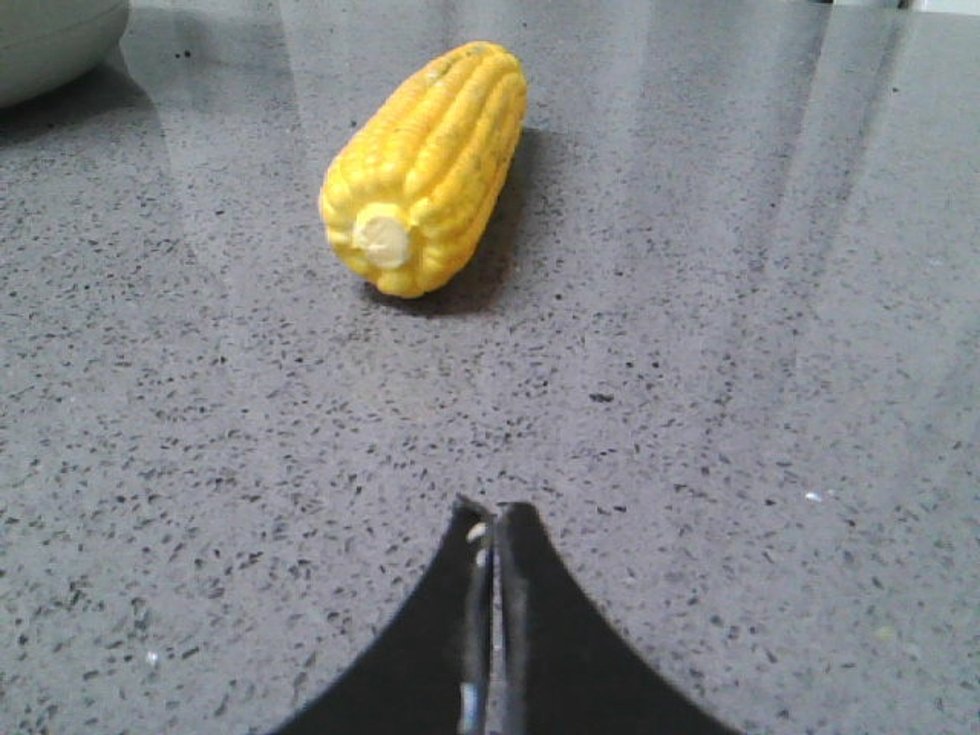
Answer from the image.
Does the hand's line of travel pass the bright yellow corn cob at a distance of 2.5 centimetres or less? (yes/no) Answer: No
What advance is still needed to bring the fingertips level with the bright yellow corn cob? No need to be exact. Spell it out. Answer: Eleven centimetres
